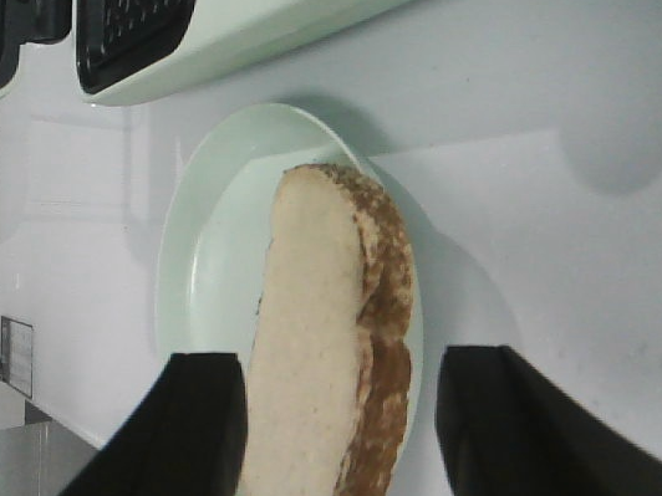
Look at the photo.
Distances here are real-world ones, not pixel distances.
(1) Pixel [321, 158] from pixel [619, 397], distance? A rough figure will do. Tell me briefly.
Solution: Roughly 138 mm.
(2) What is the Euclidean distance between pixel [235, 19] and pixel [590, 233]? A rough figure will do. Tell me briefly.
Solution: Roughly 134 mm in a straight line.
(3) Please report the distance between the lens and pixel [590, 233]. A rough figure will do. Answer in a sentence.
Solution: The camera is 176 mm from pixel [590, 233].
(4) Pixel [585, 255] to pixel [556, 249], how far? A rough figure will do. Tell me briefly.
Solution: About 8 mm, straight-line.
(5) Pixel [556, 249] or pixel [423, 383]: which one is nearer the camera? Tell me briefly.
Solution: Going with pixel [556, 249].
